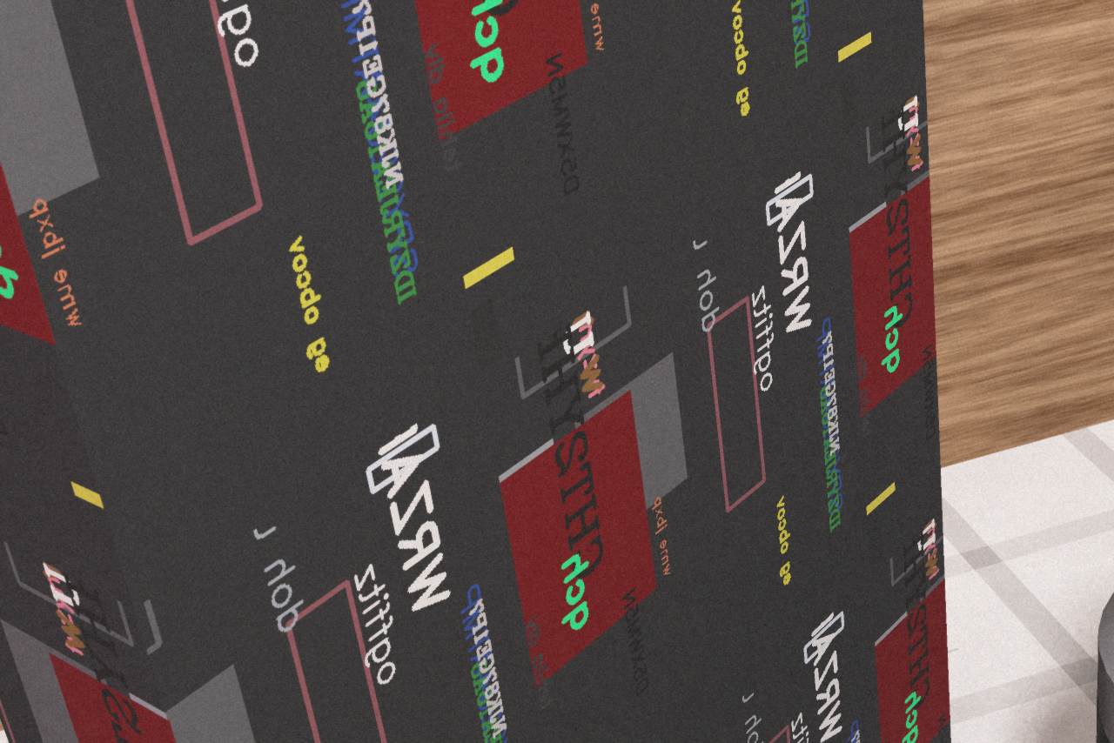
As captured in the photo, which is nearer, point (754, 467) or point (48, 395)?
point (48, 395)

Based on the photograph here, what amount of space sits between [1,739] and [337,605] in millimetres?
266

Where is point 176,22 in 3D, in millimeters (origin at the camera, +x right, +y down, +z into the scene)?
(-45, -41, 216)

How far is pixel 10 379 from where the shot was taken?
22.6 centimetres

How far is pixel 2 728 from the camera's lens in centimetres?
66.6

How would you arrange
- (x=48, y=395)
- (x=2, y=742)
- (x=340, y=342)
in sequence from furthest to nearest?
(x=2, y=742)
(x=340, y=342)
(x=48, y=395)

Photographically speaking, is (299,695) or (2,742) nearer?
(299,695)

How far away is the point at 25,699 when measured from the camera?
272 mm

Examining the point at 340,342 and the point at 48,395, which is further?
the point at 340,342

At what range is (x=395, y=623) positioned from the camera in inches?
10.64

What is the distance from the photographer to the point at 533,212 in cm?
27.2

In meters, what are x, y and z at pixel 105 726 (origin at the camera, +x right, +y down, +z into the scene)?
(-0.063, 0.049, 0.256)

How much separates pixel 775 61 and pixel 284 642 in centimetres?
12.9

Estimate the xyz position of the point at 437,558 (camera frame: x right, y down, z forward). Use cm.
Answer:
(-1.8, 2.8, 27.4)

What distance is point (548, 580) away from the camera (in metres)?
0.296

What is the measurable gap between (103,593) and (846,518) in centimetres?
17.3

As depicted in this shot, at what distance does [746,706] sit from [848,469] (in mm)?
50

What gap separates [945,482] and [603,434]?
26.2 cm

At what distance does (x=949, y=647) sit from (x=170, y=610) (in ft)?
0.923

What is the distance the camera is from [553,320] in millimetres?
281

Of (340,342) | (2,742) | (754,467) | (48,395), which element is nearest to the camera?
(48,395)

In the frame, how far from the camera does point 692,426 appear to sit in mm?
316

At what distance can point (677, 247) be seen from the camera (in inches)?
11.85
